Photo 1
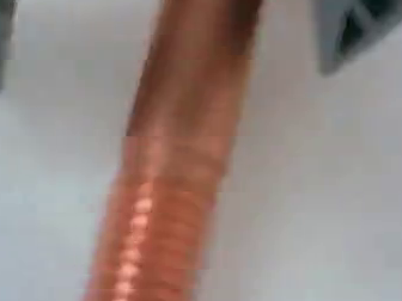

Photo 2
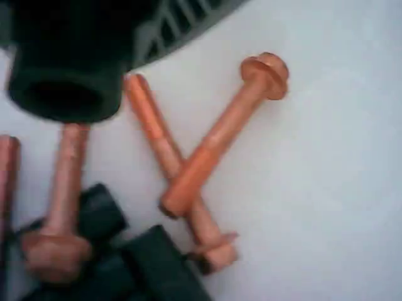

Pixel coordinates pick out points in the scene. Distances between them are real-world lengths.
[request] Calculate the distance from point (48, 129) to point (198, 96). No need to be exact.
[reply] 0.13 m
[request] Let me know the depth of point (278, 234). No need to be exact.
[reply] 0.26 m
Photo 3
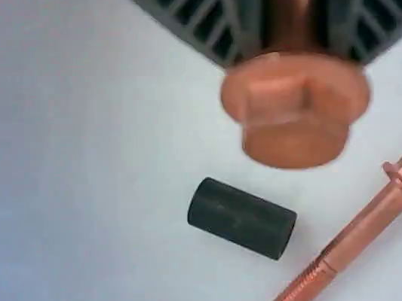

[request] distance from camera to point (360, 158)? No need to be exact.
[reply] 0.27 m
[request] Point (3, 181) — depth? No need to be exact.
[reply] 0.23 m
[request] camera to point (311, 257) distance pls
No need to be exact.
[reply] 0.27 m
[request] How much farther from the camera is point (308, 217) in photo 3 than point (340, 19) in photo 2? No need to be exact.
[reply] 0.04 m
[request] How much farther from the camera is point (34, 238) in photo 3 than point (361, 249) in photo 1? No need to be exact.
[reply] 0.10 m
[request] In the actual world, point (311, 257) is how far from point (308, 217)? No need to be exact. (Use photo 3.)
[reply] 0.03 m
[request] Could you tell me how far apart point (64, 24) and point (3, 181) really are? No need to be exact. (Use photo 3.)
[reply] 0.11 m
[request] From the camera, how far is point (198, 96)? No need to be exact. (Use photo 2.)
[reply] 0.24 m
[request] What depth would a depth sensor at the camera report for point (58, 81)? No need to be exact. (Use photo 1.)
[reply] 0.11 m
